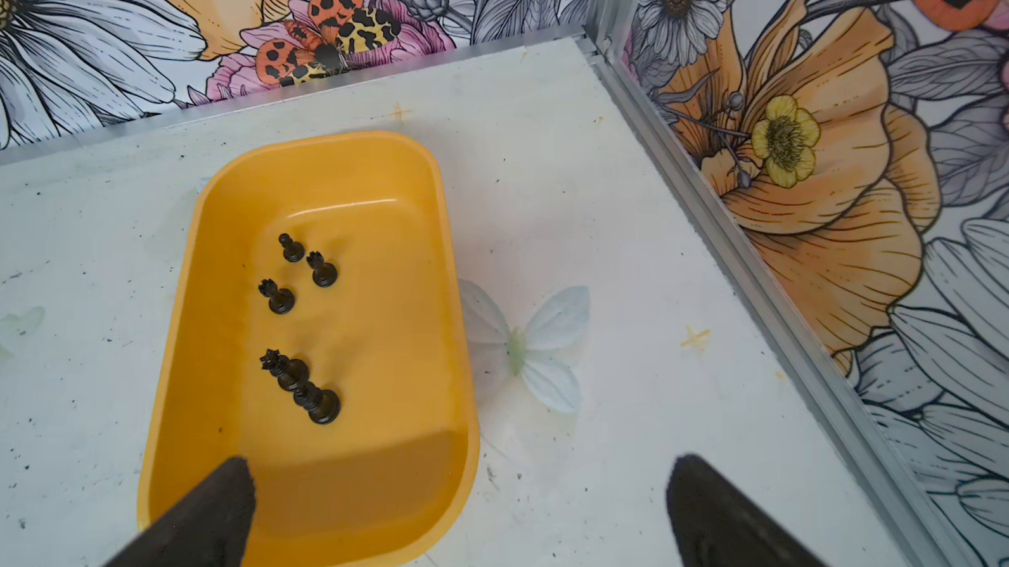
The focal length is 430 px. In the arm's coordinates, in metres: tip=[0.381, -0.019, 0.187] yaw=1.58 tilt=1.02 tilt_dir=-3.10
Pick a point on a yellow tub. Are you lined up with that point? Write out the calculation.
Yellow tub: at (378, 170)
Where the gripper would land if it went straight down: (467, 498)
Offset right in the picture ≈ -0.067 m
Offset up in the picture ≈ 0.207 m
Picture right, in the arm's axes = (cos(yaw), sin(yaw)) = (cos(1.58), sin(1.58)) = (-0.009, 1.000)
Picture up, in the arm's axes = (-sin(yaw), cos(yaw)) = (-1.000, -0.009)
Move = offset right * picture right + offset up * picture up = -0.067 * (-0.009, 1.000) + 0.207 * (-1.000, -0.009) = (-0.206, -0.069) m
New position = tip + move = (0.381, -0.019) + (-0.206, -0.069) = (0.175, -0.088) m
Length of the move = sqrt((-0.206)^2 + (-0.069)^2) = 0.217 m
Lined up (within 0.02 m)? 0.217 >= 0.02, so no
